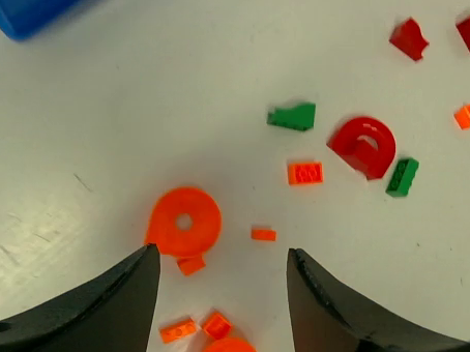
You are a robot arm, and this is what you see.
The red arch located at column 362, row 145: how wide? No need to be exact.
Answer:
2 in.
